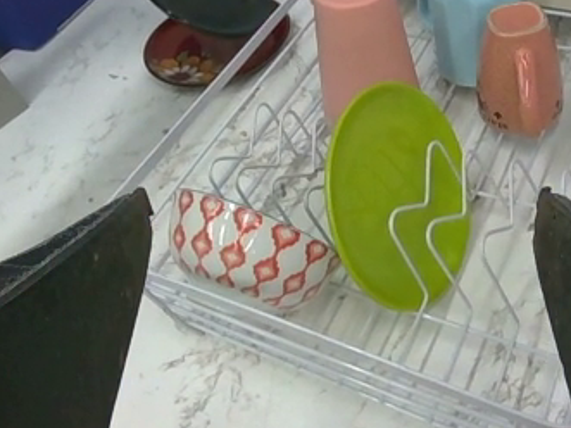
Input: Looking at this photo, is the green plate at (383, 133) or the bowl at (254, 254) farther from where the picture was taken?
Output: The green plate.
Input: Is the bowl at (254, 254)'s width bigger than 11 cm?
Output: No.
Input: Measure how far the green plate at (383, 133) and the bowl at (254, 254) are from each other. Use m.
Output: About 0.119 m.
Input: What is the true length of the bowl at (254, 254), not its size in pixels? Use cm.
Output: About 9.8 cm.
